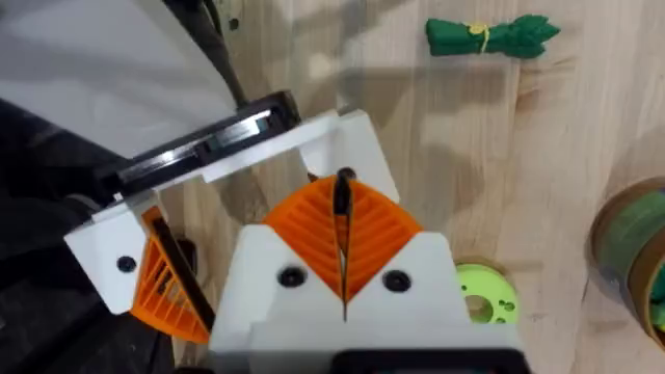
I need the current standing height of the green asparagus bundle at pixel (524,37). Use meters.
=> About 0.028 meters
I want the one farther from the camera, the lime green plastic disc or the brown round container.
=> The lime green plastic disc
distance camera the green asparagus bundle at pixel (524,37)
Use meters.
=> About 0.307 meters
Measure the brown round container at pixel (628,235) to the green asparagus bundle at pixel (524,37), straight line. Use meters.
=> About 0.182 meters
